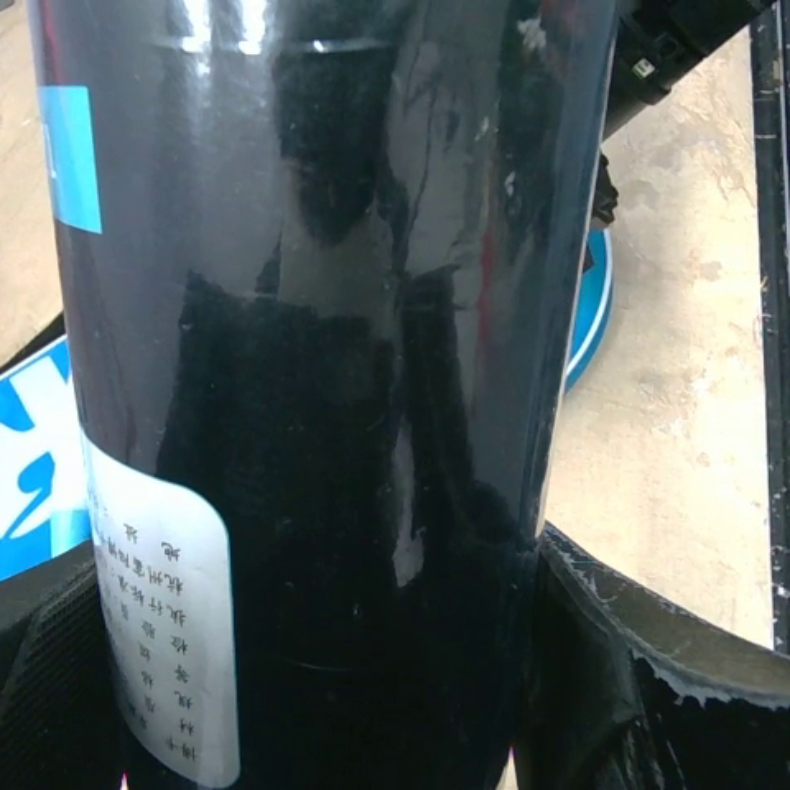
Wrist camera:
The gap from the gripper tips to the tube near <321, 155> is around 0.10 m.
